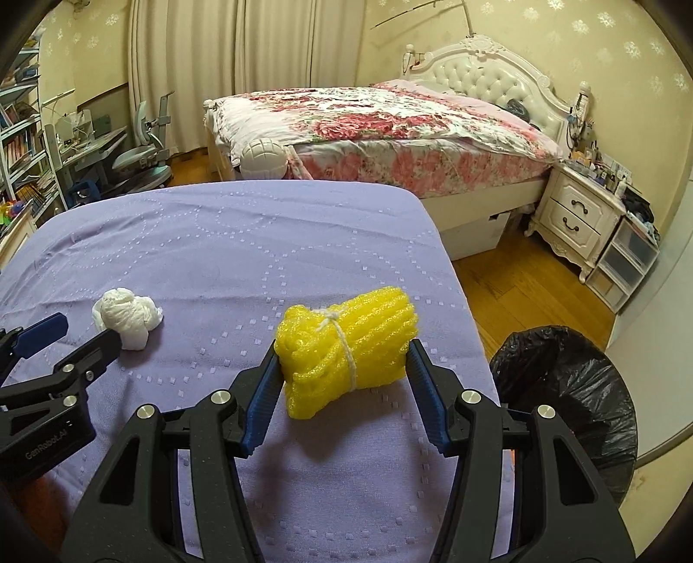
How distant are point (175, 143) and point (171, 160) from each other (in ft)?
0.68

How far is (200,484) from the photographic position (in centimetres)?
3.8

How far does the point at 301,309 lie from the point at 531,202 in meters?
1.70

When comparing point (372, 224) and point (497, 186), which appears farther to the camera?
point (497, 186)

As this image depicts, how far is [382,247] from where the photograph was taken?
0.22 metres

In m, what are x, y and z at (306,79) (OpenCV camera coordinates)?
(-0.444, -2.123, 2.242)

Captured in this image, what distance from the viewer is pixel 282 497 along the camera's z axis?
3.48 inches

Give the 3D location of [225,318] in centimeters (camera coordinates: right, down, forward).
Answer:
(-8.0, 2.6, 16.1)

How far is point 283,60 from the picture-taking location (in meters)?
1.98

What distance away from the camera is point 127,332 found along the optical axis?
4.74 inches

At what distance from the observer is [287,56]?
195.3cm

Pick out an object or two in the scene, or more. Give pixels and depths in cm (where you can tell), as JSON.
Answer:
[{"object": "black-lined trash bin", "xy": [568, 399]}, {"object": "purple-clothed worktop", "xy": [225, 243], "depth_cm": 21.7}]

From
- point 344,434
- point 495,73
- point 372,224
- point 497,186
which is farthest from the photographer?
point 495,73

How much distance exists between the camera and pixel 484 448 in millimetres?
50

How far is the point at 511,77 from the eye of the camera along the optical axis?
4.242ft

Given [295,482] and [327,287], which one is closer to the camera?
[295,482]

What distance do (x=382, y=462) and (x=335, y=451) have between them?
23 millimetres

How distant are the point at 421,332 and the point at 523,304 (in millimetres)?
1174
